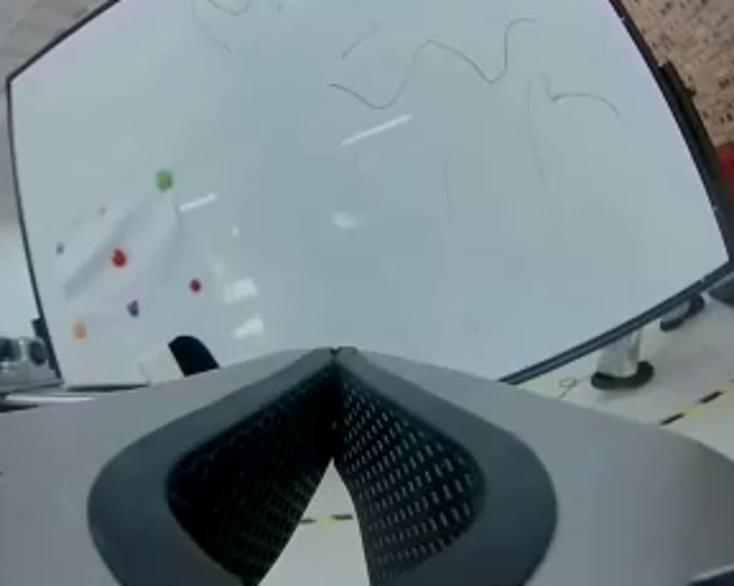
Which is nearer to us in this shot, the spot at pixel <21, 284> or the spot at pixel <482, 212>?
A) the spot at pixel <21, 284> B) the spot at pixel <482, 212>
B)
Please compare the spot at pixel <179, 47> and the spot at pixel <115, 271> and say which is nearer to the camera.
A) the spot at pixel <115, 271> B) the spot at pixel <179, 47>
B)
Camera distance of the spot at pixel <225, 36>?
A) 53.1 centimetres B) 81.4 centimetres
A)
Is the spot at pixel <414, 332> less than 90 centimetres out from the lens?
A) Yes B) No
A)
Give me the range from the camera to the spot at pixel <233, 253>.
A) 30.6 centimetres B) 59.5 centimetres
B)
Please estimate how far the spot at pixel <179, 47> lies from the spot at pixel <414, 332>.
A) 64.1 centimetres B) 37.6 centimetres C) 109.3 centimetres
A)
